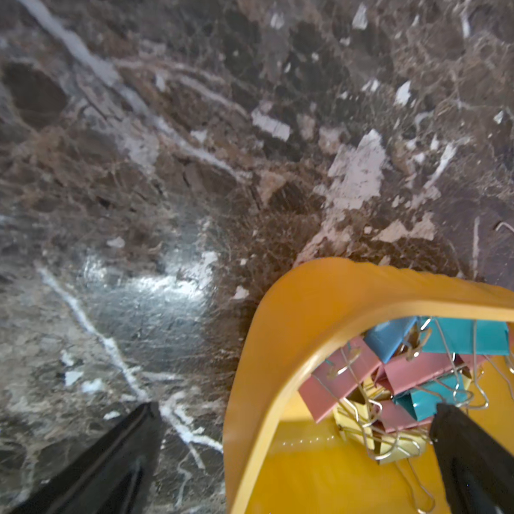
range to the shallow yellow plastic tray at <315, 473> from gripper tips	14.5 centimetres.
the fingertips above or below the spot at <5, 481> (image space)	Above.
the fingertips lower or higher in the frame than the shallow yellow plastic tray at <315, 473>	Higher.
